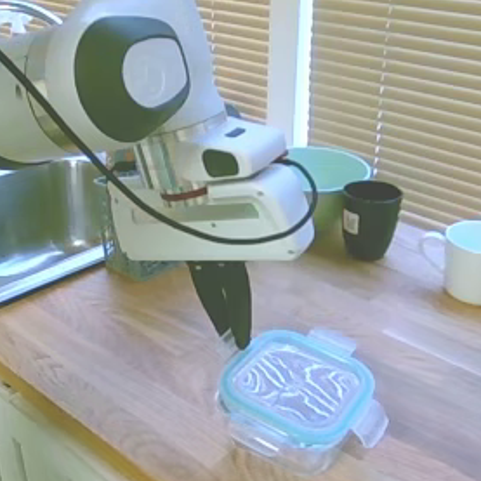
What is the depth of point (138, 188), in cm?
61.7
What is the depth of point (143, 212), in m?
0.63
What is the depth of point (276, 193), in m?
0.54
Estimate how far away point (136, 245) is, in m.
0.65
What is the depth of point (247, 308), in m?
0.65
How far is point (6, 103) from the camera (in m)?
0.48
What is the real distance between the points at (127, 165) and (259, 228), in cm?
15.1
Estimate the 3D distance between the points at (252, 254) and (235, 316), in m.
0.08
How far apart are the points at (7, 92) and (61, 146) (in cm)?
5.1
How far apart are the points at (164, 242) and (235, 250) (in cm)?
7.9
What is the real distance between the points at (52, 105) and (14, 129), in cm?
4.8
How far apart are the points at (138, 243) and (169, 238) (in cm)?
4.2
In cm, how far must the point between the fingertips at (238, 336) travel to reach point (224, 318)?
2.7
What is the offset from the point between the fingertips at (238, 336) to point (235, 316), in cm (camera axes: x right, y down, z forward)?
-0.4, -2.0, -2.6
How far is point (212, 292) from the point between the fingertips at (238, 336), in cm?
5.6
